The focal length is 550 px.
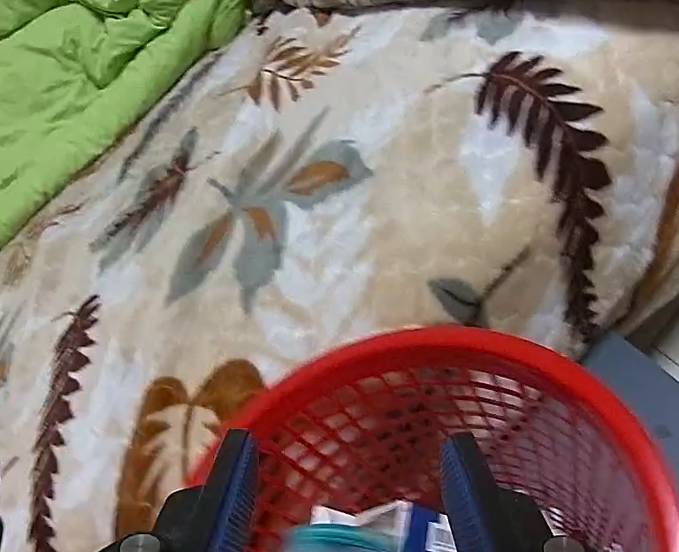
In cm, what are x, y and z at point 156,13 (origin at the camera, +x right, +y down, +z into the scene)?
(-24.9, -36.1, 65.3)

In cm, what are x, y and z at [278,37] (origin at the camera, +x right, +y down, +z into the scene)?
(-6.4, -25.3, 53.4)

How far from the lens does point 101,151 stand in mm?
652

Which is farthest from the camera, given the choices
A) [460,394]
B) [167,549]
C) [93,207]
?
[93,207]

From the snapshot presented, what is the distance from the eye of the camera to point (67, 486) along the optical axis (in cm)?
28.2

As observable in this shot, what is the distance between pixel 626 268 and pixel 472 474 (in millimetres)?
264

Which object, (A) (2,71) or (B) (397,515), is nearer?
(B) (397,515)

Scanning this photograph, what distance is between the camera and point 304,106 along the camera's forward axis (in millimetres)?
425

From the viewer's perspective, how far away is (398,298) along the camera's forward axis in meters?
0.27

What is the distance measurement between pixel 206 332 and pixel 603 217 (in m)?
0.24

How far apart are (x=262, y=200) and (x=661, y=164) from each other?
0.26m

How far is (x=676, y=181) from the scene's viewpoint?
1.003ft

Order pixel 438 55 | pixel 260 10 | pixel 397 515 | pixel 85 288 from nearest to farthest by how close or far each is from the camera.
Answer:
pixel 397 515
pixel 438 55
pixel 85 288
pixel 260 10

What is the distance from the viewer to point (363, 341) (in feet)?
0.76

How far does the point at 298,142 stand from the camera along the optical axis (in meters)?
0.39

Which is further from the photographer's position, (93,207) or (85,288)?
(93,207)

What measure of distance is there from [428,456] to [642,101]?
0.789 feet

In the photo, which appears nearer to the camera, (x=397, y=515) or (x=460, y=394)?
(x=460, y=394)

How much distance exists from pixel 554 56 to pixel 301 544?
31.7 cm

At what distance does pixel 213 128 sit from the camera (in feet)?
1.65

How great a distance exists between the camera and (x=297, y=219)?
1.071 feet

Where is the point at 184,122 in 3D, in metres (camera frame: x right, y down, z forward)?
(-0.165, -0.165, 0.548)

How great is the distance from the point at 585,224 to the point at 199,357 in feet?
0.75
